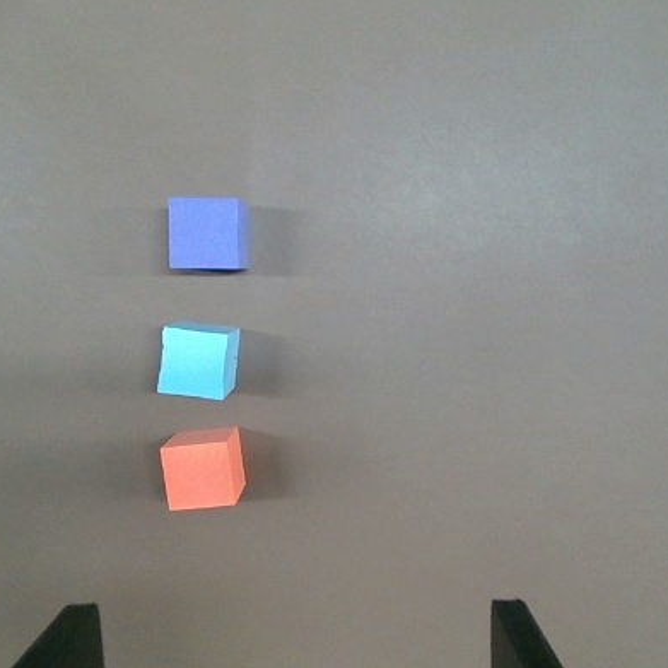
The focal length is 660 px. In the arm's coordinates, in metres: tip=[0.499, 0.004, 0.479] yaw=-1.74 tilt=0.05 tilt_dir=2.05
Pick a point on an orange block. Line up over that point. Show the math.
Orange block: pixel (202, 462)
Spot straight below the gripper: (345, 360)
Offset right in the image ~ -0.128 m
Offset up in the image ~ -0.083 m
Image right, in the arm's axes = (cos(yaw), sin(yaw)) = (cos(-1.74), sin(-1.74)) = (-0.168, -0.986)
Image up, in the arm's axes = (-sin(yaw), cos(yaw)) = (0.986, -0.168)
Move = offset right * image right + offset up * image up = -0.128 * (-0.168, -0.986) + (-0.083) * (0.986, -0.168) = (-0.060, 0.140) m
Target = tip + move = (0.499, 0.004) + (-0.060, 0.140) = (0.439, 0.144) m
Distance to move = sqrt((-0.060)**2 + 0.140**2) = 0.152 m
Already lined up (within 0.02 m)? 0.152 >= 0.02, so no
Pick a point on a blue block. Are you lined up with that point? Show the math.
Blue block: pixel (209, 228)
Spot straight below the gripper: (345, 360)
Offset right in the image ~ -0.112 m
Offset up in the image ~ 0.123 m
Image right, in the arm's axes = (cos(yaw), sin(yaw)) = (cos(-1.74), sin(-1.74)) = (-0.168, -0.986)
Image up, in the arm's axes = (-sin(yaw), cos(yaw)) = (0.986, -0.168)
Move = offset right * image right + offset up * image up = -0.112 * (-0.168, -0.986) + 0.123 * (0.986, -0.168) = (0.140, 0.090) m
Target = tip + move = (0.499, 0.004) + (0.140, 0.090) = (0.639, 0.094) m
Distance to move = sqrt(0.140**2 + 0.090**2) = 0.166 m
Lined up (within 0.02 m)? 0.166 >= 0.02, so no
